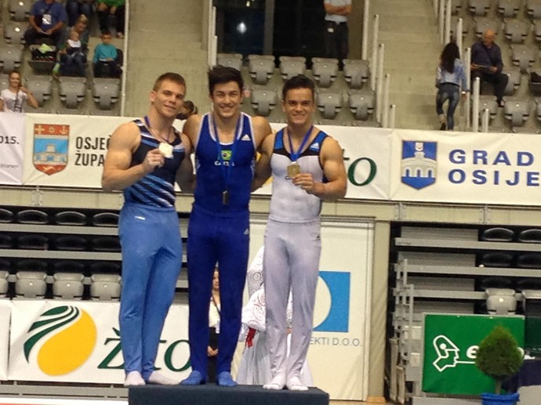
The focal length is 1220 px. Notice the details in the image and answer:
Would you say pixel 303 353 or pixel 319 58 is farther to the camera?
pixel 319 58

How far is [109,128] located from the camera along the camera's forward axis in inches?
575

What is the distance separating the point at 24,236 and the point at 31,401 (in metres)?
7.86

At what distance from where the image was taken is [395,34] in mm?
18000

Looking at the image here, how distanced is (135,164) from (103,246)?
8998 mm

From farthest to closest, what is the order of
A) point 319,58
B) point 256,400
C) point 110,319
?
point 319,58
point 110,319
point 256,400

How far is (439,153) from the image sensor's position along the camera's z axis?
590 inches

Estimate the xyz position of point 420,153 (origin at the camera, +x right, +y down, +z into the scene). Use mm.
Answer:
(1842, -596, 14945)

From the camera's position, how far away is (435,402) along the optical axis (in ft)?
45.1

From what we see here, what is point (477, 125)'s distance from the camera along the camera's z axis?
15.6 meters

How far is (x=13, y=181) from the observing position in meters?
14.7

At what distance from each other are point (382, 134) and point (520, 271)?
265 cm

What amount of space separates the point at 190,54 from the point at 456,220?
15.1ft

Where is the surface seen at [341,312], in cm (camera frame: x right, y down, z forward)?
(89, 137, 1523)

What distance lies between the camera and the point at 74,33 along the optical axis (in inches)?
629

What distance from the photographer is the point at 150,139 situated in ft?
22.3

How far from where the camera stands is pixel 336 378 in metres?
15.1

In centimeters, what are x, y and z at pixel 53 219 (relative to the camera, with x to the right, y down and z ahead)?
(-279, 22, 1570)

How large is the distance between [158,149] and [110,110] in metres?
9.68

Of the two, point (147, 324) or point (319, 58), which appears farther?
point (319, 58)

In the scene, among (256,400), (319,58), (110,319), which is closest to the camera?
(256,400)

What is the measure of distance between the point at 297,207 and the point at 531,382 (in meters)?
6.68

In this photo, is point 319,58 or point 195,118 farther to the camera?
point 319,58
